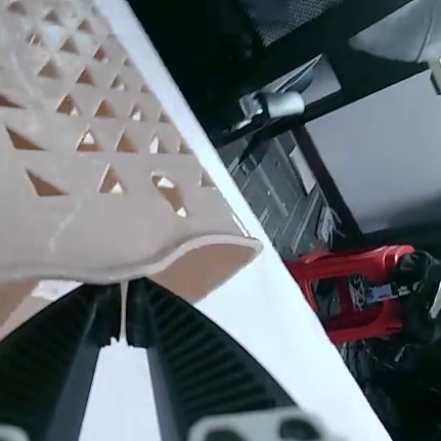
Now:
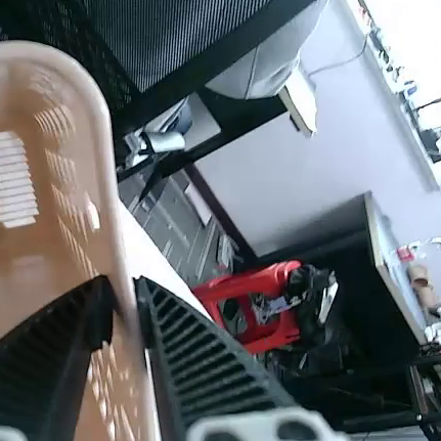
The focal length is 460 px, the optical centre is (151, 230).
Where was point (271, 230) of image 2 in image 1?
[384, 207]
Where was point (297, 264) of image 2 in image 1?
[410, 249]
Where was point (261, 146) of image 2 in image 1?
[387, 111]
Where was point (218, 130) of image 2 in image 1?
[338, 87]
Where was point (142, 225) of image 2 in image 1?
[241, 188]
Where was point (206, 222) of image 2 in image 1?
[309, 190]
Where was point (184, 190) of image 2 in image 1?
[289, 154]
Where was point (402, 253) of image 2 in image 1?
out of view
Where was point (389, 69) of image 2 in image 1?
out of view
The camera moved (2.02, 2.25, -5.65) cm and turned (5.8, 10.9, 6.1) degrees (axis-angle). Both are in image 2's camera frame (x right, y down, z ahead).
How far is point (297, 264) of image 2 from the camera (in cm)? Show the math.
Match in image 1: (410, 249)
Lens distortion: small
Corrected for the turn = (410, 249) rotated by (-5.8, -10.9, -6.1) degrees = (309, 271)
Disparity in x = 309 − 297 = 12 px
Pixels from centre = 309 − 151 = 158 px
Depth = (focal length × move right − pixels from centre × move ahead) / disparity = (460 × 2.02 − 158 × (-5.65)) / 12 = (929.2 − (-892.7)) / 12 = 1821.9 / 12 = 151.8 cm
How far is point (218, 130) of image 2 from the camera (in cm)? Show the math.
Match in image 1: (338, 87)
Lens distortion: small
Corrected for the turn = (338, 87) rotated by (-5.8, -10.9, -6.1) degrees = (227, 130)
Disparity in x = 227 − 218 = 9 px, too small to triangulate
Depth ≈ 165.1 cm
